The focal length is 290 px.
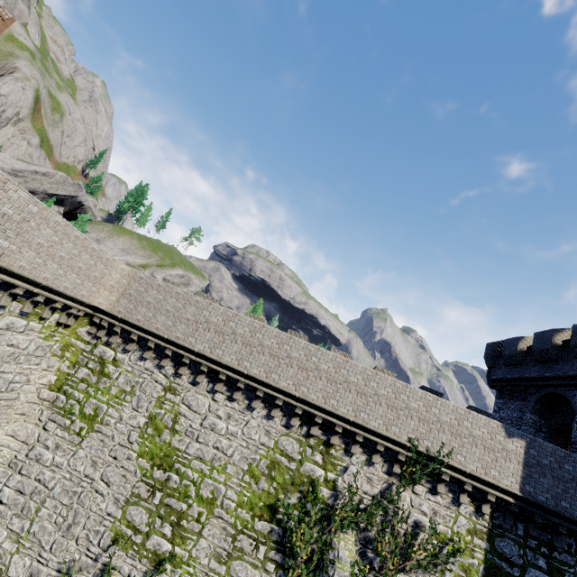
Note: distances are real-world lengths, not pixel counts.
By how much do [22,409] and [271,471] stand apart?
11912 mm

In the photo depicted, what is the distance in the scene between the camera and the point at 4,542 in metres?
12.1

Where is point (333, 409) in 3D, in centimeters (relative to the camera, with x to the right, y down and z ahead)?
(208, 565, 1345)

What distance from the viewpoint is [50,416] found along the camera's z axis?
13.7m

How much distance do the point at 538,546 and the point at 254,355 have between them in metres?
14.6

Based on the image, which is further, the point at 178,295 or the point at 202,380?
the point at 178,295

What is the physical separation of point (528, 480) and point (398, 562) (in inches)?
262

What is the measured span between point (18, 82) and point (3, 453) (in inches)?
2936

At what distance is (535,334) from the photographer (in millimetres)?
17766

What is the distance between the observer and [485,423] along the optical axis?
13.3 meters

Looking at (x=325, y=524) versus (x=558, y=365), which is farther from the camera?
(x=558, y=365)

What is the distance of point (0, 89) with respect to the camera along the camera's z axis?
53281 millimetres

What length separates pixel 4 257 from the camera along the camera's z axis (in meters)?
9.92

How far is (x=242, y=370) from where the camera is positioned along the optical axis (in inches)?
548

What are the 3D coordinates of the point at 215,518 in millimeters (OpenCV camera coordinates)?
(-3170, 9937, 12445)

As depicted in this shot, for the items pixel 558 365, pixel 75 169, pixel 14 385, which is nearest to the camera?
pixel 14 385

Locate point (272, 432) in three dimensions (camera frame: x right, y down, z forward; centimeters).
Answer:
(-74, 676, 1357)

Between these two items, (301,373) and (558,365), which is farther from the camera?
(558,365)

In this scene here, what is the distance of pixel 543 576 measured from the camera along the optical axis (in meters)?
11.9

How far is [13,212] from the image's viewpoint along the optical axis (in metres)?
9.64

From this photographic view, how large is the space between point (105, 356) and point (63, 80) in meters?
97.4

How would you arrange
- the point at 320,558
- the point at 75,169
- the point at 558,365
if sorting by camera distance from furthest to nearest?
the point at 75,169
the point at 558,365
the point at 320,558

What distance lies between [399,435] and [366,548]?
4.75 meters
